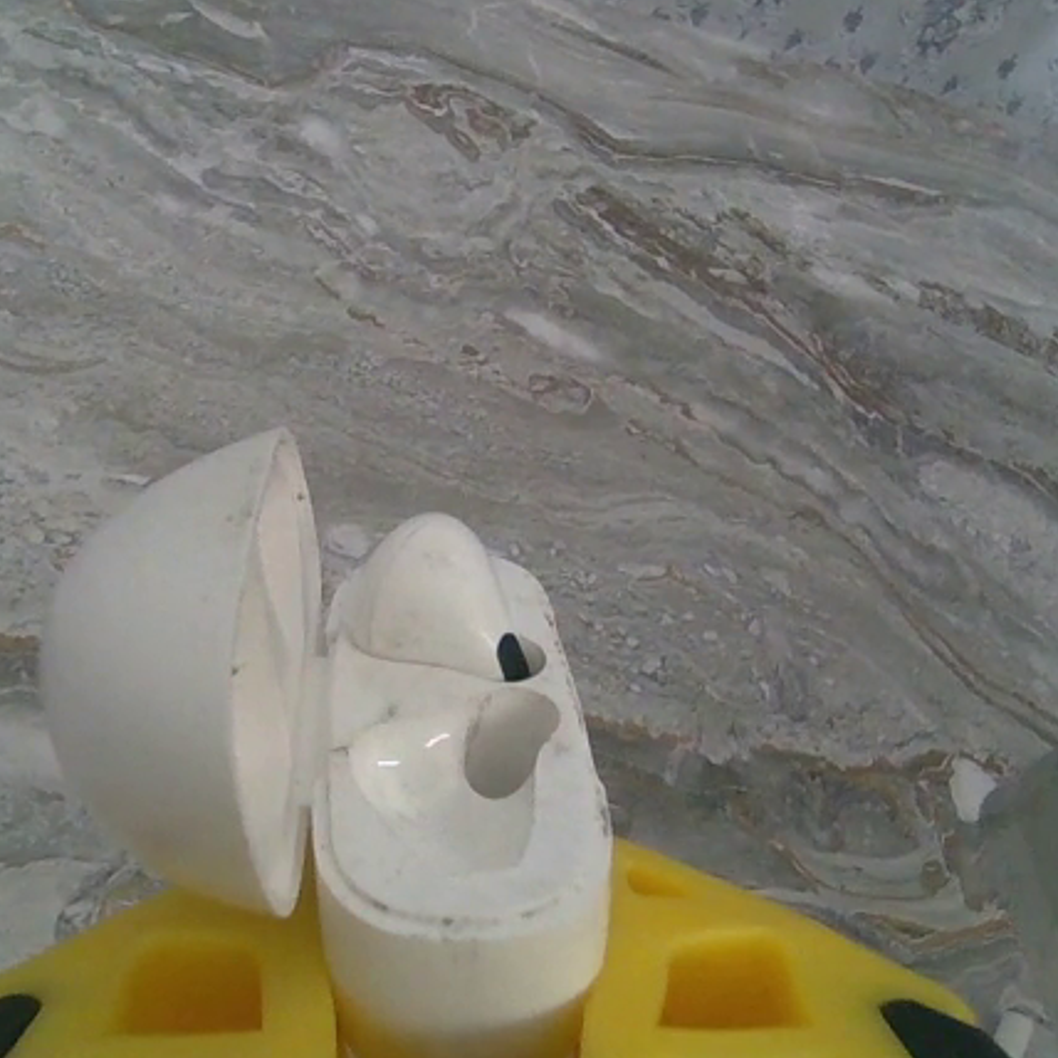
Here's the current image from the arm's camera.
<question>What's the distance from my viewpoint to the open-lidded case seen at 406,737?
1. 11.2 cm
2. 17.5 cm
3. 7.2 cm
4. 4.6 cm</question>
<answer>3</answer>
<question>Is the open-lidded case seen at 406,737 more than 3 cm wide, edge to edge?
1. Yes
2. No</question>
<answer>1</answer>
